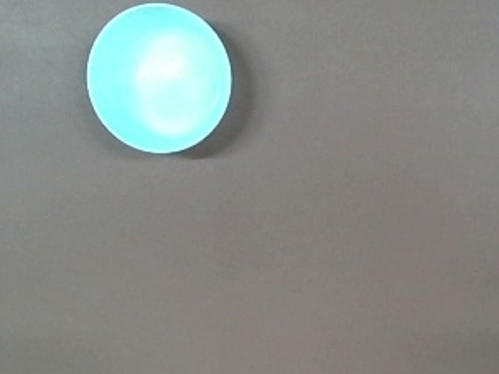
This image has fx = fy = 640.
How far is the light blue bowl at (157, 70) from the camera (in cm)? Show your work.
Real size ~ 12.0 cm
Edge pixels: (159, 4), (159, 152)
Size in the image = 152 - 4 = 148 px
Distance = focal length * real size / size in the image = 640 * 12.0 / 148 = 51.9 cm
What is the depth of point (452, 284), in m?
0.58
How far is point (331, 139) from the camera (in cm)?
56.4
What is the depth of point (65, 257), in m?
0.59
